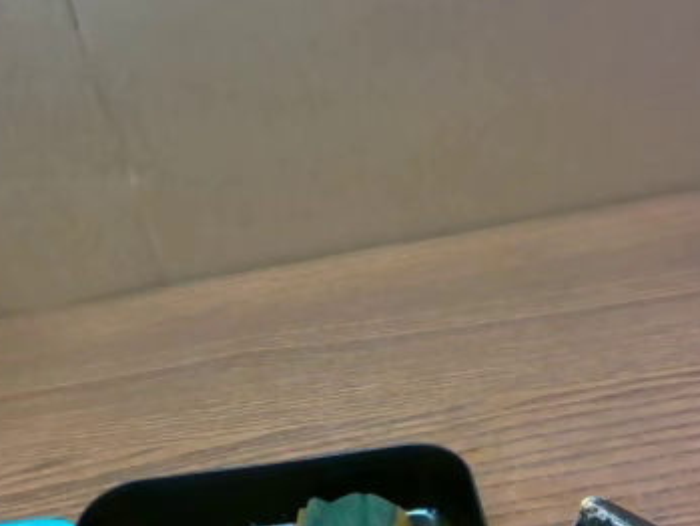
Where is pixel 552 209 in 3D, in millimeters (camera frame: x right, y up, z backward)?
(184, 48, -638)

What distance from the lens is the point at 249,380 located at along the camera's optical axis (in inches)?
18.21

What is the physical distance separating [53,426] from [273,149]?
11.97 inches

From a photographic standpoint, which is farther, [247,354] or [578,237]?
[578,237]

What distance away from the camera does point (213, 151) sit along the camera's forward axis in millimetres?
589

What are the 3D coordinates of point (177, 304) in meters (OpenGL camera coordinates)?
(-0.164, -0.039, -0.600)

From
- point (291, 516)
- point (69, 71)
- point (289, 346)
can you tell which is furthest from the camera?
point (69, 71)

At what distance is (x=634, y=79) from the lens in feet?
1.933

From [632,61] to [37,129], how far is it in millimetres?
516

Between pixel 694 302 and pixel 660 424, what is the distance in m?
0.133

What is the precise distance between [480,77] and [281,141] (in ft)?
0.580

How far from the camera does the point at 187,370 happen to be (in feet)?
1.600

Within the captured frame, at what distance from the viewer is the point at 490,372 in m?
0.428

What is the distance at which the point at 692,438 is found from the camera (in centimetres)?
35.2

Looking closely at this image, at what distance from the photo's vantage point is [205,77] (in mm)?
559

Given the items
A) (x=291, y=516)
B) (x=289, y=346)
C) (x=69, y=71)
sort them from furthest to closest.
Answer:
(x=69, y=71), (x=289, y=346), (x=291, y=516)

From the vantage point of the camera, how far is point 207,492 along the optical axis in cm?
31.5

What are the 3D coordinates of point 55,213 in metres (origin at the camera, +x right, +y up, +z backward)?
(-0.287, 0.049, -0.602)

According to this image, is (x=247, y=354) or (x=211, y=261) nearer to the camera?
(x=247, y=354)

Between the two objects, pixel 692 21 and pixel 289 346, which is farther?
pixel 692 21

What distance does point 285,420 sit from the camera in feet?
1.359

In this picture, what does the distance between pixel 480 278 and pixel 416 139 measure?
0.461ft

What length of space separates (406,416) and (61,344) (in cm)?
33.8
